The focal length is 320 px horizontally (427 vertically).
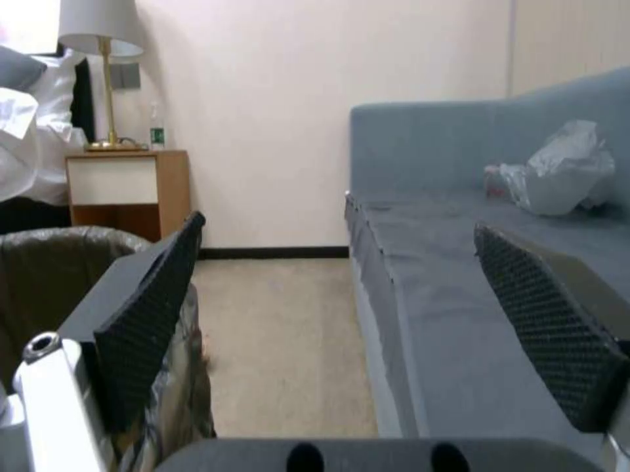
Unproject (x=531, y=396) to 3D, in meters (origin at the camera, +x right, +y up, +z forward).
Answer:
(0.152, -0.086, 0.222)

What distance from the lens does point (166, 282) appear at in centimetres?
9.7

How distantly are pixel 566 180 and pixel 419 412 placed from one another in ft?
2.15

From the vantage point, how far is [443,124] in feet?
4.33

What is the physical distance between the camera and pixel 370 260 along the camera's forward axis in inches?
22.57

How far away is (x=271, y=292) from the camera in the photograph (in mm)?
1249

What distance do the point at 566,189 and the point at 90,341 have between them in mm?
866

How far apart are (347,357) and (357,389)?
116 millimetres

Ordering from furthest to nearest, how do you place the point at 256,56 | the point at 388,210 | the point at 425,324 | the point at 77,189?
1. the point at 256,56
2. the point at 77,189
3. the point at 388,210
4. the point at 425,324

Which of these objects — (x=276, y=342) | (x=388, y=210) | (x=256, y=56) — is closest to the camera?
(x=388, y=210)

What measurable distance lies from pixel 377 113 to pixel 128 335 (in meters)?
1.36

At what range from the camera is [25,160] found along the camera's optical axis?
1046 mm

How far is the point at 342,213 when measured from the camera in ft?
5.10

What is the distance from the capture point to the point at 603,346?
0.07 metres

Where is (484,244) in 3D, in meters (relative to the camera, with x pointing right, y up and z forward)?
(0.064, -0.003, 0.119)

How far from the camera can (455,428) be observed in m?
0.22

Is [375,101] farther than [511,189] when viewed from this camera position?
Yes

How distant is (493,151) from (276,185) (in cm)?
95.1

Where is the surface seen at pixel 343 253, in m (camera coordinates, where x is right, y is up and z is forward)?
(0.138, -0.070, 1.600)

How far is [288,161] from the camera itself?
1.50 metres

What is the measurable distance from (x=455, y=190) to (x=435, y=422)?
1115mm

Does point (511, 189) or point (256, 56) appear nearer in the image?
point (511, 189)

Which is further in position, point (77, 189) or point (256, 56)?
point (256, 56)
